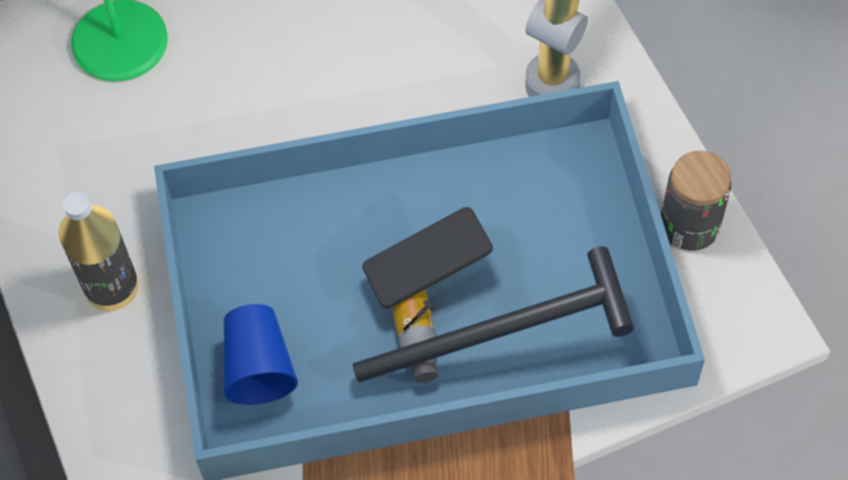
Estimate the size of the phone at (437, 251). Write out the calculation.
True span ≈ 15.2 cm
Edges: (372, 287), (482, 227)
Span in the image = sqrt((482 - 372)^2 + (287 - 227)^2) = 125 px
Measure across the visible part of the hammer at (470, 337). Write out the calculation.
True span ≈ 33.0 cm
Edges: (355, 376), (620, 288)
Span in the image = sqrt((620 - 355)^2 + (376 - 288)^2) = 279 px
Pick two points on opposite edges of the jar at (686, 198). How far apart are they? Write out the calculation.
True span ≈ 7.4 cm
Edges: (665, 193), (725, 208)
Span in the image = sqrt((725 - 665)^2 + (208 - 193)^2) = 62 px
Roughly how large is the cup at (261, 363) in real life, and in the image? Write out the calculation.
True span ≈ 12.1 cm
Edges: (261, 304), (261, 403)
Span in the image = 403 - 304 = 99 px
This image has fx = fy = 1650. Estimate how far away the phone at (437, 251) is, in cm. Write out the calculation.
Distance from the camera = focal length * true span / span in the image = 1650 * 15.2 / 125 = 200.6 cm
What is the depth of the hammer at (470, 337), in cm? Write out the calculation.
Distance from the camera = focal length * true span / span in the image = 1650 * 33.0 / 279 = 195.2 cm
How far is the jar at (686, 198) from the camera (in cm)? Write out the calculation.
Distance from the camera = focal length * true span / span in the image = 1650 * 7.4 / 62 = 196.9 cm
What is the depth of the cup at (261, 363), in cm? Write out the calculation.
Distance from the camera = focal length * true span / span in the image = 1650 * 12.1 / 99 = 201.7 cm
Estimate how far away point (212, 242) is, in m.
2.101
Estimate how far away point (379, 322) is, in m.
2.041
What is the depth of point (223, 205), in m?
2.127
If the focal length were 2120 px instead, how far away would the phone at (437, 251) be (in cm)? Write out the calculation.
Distance from the camera = focal length * true span / span in the image = 2120 * 15.2 / 125 = 257.8 cm
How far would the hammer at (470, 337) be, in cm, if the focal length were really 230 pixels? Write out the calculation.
Distance from the camera = focal length * true span / span in the image = 230 * 33.0 / 279 = 27.2 cm
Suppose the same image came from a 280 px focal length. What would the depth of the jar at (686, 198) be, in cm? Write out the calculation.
Distance from the camera = focal length * true span / span in the image = 280 * 7.4 / 62 = 33.4 cm
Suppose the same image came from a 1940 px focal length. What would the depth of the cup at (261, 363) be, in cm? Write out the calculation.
Distance from the camera = focal length * true span / span in the image = 1940 * 12.1 / 99 = 237.1 cm
